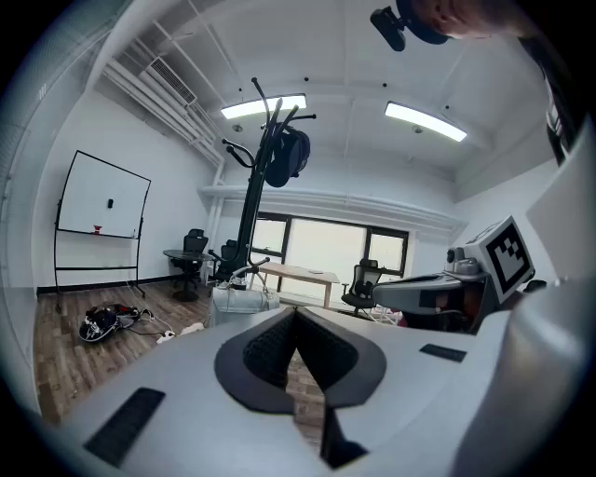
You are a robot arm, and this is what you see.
Can you measure the spot at pixel [237, 190] to the dark cap at [291, 154]? Report lengths in m. Leave out the unit. 2.57
Find the depth of the spot at pixel [372, 147]. Report lengths in m. Leave out the unit. 2.41
Please verify whether the lens is less than 0.9 m from the dark cap at [291, 154]. (yes/no) yes
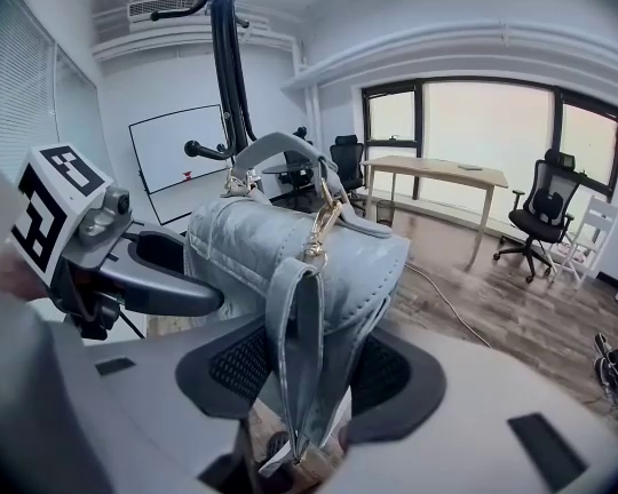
Can you measure the spot at pixel [435, 291] to the spot at pixel [275, 125]? Report lengths in m. Leave out the unit. 3.14
Find the depth of the spot at pixel [374, 85]. Report lengths in m. Leave out the unit. 1.83
Please verify whether the lens is less than 0.23 m from the spot at pixel [188, 291]. (yes/no) yes
